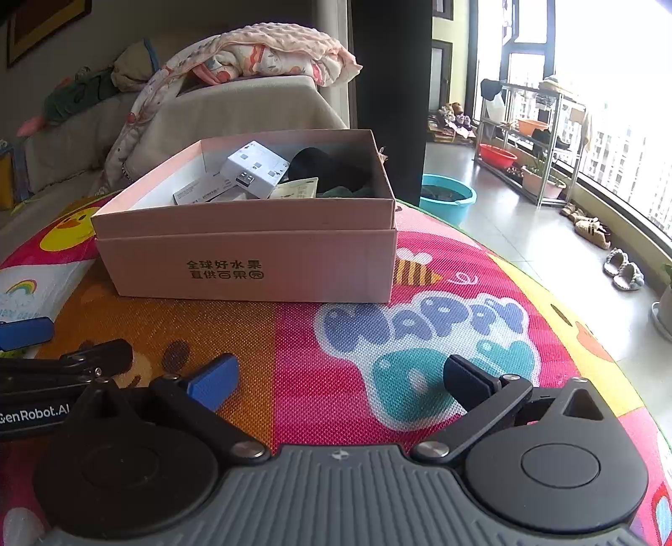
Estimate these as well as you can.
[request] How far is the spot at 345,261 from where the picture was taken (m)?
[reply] The estimated depth of the spot at 345,261 from the camera is 0.172 meters.
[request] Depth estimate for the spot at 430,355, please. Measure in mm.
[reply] Along the camera's viewing axis, the spot at 430,355 is 159 millimeters out.
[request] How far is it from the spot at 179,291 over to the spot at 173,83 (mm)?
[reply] Going straight from the spot at 179,291 to the spot at 173,83 covers 411 millimeters.
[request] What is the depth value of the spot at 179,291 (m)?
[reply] The spot at 179,291 lies at roughly 0.188 meters from the camera.
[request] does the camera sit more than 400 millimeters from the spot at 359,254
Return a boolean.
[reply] false
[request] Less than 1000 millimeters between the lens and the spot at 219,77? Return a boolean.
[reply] true
